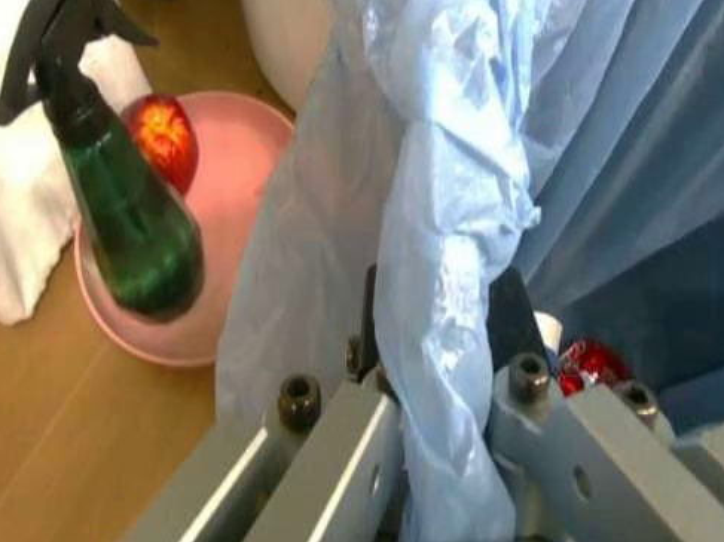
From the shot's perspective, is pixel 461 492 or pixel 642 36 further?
pixel 642 36

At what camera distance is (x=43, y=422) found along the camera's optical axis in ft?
1.354

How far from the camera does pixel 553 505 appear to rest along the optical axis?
0.292 feet

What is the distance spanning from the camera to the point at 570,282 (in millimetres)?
255

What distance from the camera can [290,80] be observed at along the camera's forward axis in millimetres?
490

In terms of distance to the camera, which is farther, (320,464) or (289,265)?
(289,265)

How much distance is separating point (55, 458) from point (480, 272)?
16.70 inches

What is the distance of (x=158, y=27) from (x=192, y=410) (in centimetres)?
34.1

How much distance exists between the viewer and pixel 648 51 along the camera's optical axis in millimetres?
172

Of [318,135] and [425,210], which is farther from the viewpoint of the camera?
[318,135]

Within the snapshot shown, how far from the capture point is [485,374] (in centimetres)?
9.2

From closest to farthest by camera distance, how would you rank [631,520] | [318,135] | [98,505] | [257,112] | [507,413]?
1. [631,520]
2. [507,413]
3. [318,135]
4. [98,505]
5. [257,112]

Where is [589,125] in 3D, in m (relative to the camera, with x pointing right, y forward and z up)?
(0.093, 0.189, 0.045)

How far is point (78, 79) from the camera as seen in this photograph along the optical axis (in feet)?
0.931

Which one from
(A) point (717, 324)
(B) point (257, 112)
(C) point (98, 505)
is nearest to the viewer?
(A) point (717, 324)

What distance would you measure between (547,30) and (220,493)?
0.120 metres

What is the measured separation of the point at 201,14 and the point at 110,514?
40.7 centimetres

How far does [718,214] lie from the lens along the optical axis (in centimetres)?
20.6

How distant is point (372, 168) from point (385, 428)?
0.061 metres

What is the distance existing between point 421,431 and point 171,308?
1.235 feet

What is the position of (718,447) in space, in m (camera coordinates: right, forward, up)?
(0.056, 0.072, -0.021)

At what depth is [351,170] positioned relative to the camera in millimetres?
139

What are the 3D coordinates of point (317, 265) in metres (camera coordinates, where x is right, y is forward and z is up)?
(-0.013, 0.151, 0.001)
